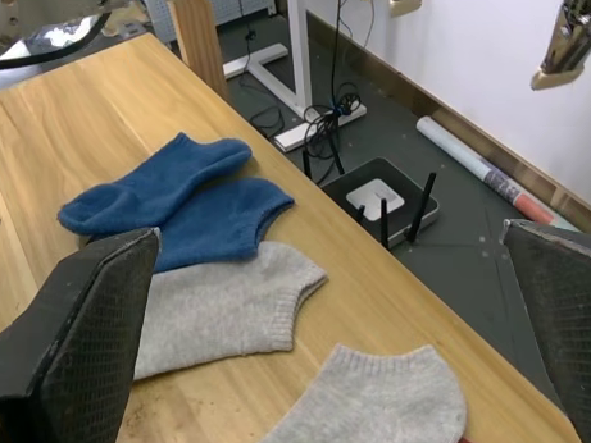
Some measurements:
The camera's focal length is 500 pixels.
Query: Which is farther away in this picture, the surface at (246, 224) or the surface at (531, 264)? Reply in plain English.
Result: Between the surface at (531, 264) and the surface at (246, 224), the one that lies farther from the camera is the surface at (246, 224).
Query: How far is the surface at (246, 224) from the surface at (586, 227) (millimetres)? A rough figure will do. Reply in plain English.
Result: Taking depth into account, the surface at (246, 224) and the surface at (586, 227) are 1300 mm apart.
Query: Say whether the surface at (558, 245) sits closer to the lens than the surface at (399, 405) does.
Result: yes
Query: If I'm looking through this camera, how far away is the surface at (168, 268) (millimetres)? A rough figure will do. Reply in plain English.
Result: From where the picture was taken, the surface at (168, 268) is about 406 mm away.
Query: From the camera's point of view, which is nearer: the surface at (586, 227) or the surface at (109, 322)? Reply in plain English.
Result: Looking at the surface at (586, 227) and the surface at (109, 322), the camera sits closer to the surface at (109, 322).
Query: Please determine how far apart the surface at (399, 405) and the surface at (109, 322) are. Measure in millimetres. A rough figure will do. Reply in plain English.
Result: The distance separating the surface at (399, 405) and the surface at (109, 322) is roughly 279 mm.
